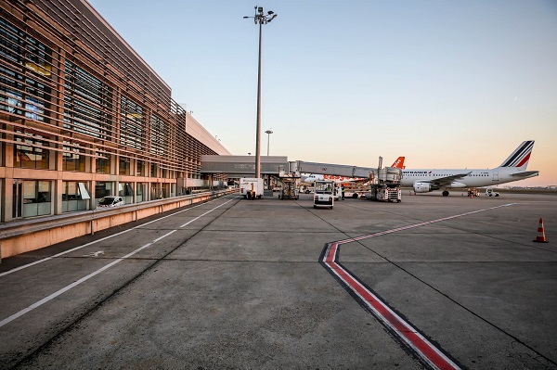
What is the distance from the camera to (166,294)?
18.3ft

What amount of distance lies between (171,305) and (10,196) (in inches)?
504

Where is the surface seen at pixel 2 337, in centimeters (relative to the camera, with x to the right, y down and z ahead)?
(-374, 206, 396)

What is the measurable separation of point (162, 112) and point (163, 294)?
2428cm

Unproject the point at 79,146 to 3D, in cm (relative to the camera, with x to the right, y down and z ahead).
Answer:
(-1012, -193, 1488)

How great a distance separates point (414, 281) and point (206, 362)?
196 inches

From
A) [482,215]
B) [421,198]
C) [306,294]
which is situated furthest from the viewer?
[421,198]

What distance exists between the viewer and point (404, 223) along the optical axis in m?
16.3

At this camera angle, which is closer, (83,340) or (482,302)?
(83,340)

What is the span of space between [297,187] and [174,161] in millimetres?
17455

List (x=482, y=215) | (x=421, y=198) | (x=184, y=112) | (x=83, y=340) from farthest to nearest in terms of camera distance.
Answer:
1. (x=421, y=198)
2. (x=184, y=112)
3. (x=482, y=215)
4. (x=83, y=340)

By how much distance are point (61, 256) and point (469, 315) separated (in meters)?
9.89

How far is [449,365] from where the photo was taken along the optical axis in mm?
3471

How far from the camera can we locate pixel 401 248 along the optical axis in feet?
33.2

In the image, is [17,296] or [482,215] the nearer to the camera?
[17,296]

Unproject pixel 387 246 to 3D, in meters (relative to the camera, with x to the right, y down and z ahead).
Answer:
(3.87, 2.18, 10.40)

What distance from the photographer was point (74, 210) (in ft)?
57.4

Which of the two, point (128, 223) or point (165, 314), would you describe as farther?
point (128, 223)

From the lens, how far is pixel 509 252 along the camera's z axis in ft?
31.5

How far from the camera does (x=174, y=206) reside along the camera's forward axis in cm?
2336

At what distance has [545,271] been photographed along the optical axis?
752cm

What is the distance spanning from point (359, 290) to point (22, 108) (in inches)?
542

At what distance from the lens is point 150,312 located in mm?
4766
